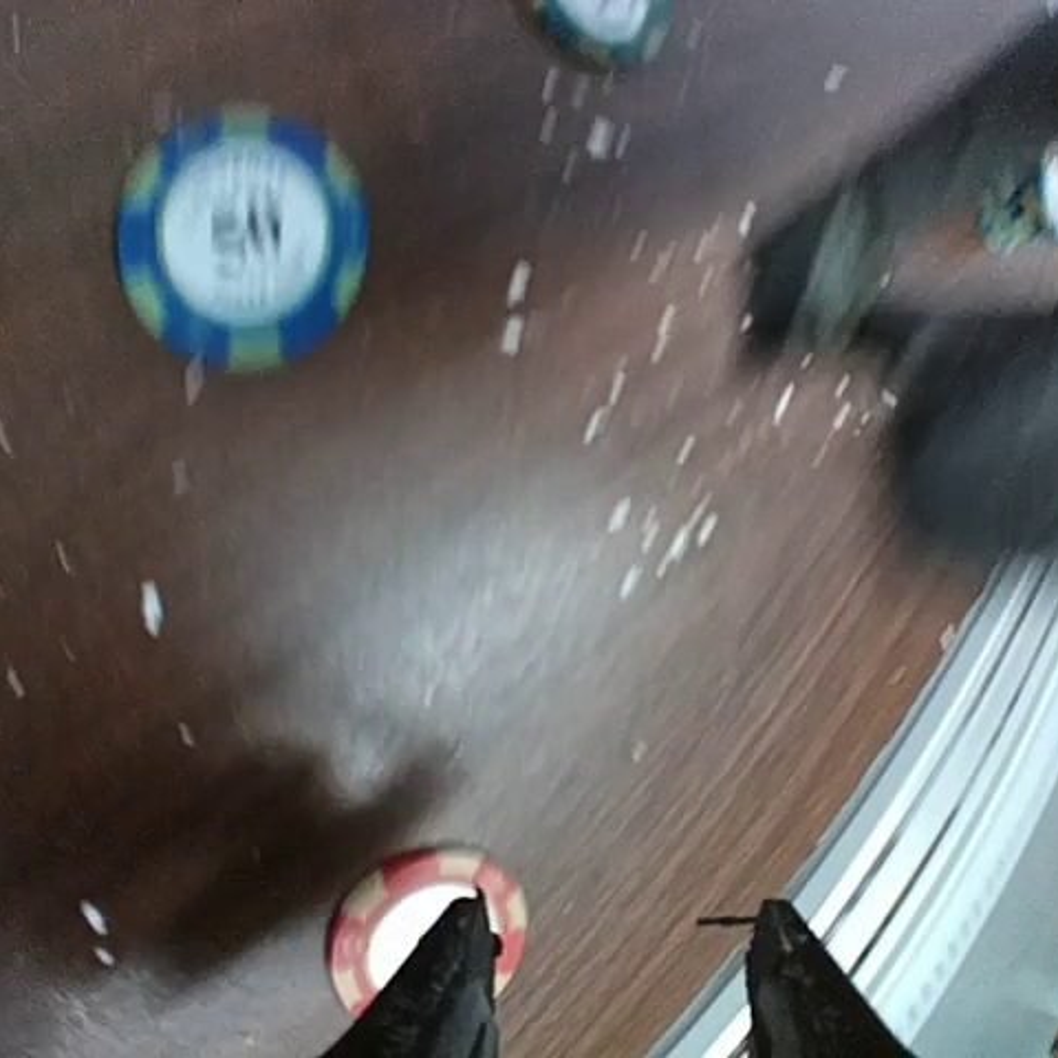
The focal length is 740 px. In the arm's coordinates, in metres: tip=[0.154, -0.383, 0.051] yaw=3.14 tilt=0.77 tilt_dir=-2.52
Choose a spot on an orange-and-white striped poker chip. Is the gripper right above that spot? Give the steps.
Orange-and-white striped poker chip: pixel (397, 904)
Spot straight below the gripper: (473, 838)
Error right in the image ~ -0.017 m
Error up in the image ~ -0.009 m
Image right, in the arm's axes = (cos(yaw), sin(yaw)) = (cos(3.14), sin(3.14)) = (-1.000, 0.002)
Image up, in the arm's axes = (-sin(yaw), cos(yaw)) = (-0.002, -1.000)
Move = error right * image right + error up * image up = -0.017 * (-1.000, 0.002) + (-0.009) * (-0.002, -1.000) = (0.017, 0.009) m
New position = tip + move = (0.154, -0.383) + (0.017, 0.009) = (0.171, -0.374) m
Length of the move = sqrt(0.017**2 + 0.009**2) = 0.019 m
Lined up (within 0.02 m)? 0.019 < 0.02, so yes
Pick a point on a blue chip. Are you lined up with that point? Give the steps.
Blue chip: pixel (245, 219)
Spot straight below the gripper: (473, 838)
Error right in the image ~ -0.043 m
Error up in the image ~ 0.102 m
Image right, in the arm's axes = (cos(yaw), sin(yaw)) = (cos(3.14), sin(3.14)) = (-1.000, 0.002)
Image up, in the arm's axes = (-sin(yaw), cos(yaw)) = (-0.002, -1.000)
Move = error right * image right + error up * image up = -0.043 * (-1.000, 0.002) + 0.102 * (-0.002, -1.000) = (0.043, -0.102) m
New position = tip + move = (0.154, -0.383) + (0.043, -0.102) = (0.197, -0.485) m
Length of the move = sqrt(0.043**2 + (-0.102)**2) = 0.111 m
Lined up (within 0.02 m)? 0.111 >= 0.02, so no
